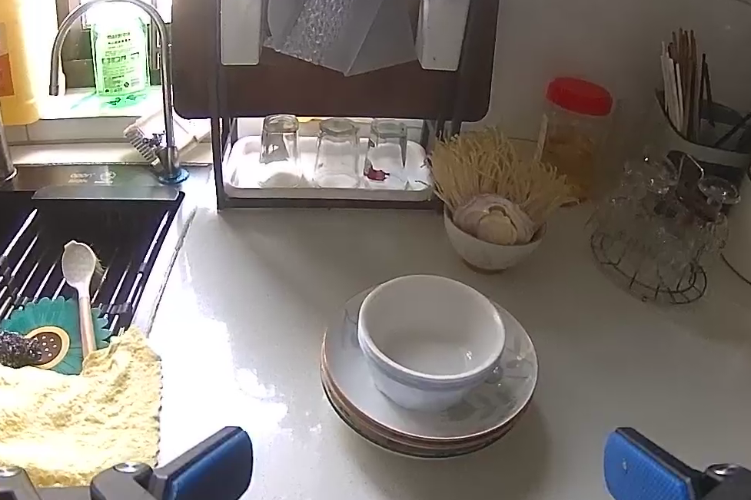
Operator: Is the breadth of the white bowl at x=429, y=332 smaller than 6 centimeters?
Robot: no
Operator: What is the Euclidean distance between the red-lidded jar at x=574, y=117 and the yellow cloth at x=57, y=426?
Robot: 71.7 centimeters
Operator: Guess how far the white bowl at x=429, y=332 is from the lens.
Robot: 52.4 centimeters
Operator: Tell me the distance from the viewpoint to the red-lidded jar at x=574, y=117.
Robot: 75.0 centimeters
